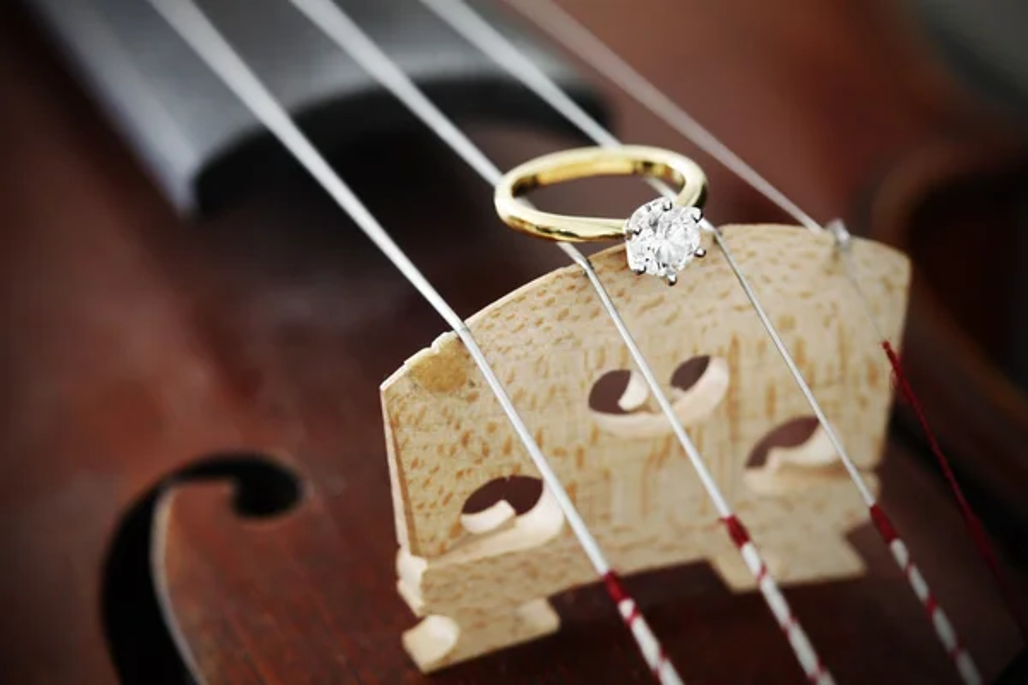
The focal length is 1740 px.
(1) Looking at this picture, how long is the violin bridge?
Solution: 5.1 centimeters
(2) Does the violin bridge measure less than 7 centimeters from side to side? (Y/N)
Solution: Y
